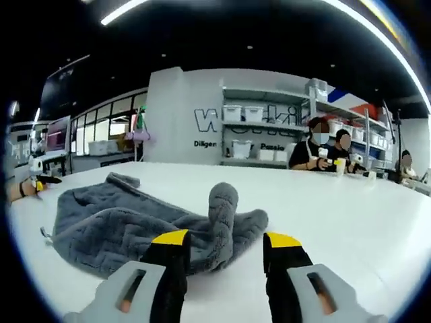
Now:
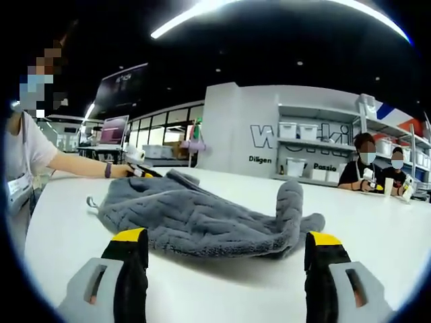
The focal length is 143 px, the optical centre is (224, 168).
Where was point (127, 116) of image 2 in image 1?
[68, 117]
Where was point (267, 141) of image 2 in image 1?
[211, 125]
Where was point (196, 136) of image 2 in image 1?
[139, 126]
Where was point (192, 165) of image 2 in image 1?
[138, 157]
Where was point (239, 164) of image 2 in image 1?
[184, 150]
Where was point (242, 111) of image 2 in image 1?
[185, 96]
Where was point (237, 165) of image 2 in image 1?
[182, 151]
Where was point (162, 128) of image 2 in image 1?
[107, 121]
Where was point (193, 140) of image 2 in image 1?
[137, 130]
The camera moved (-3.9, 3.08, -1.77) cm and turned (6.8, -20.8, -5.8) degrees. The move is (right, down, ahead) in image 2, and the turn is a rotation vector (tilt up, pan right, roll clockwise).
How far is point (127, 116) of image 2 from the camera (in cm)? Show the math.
Same point in image 1: (68, 117)
Lens distortion: too large to triangulate
Estimated depth ≈ 82.1 cm
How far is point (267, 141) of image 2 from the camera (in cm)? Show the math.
Same point in image 1: (211, 125)
Lens distortion: small
Without the rotation = (211, 125) rotated by (-6.8, 20.8, 5.8) degrees = (267, 143)
Disparity in y = 143 − 141 = 2 px, too small to triangulate
Estimated depth ≈ 268.0 cm
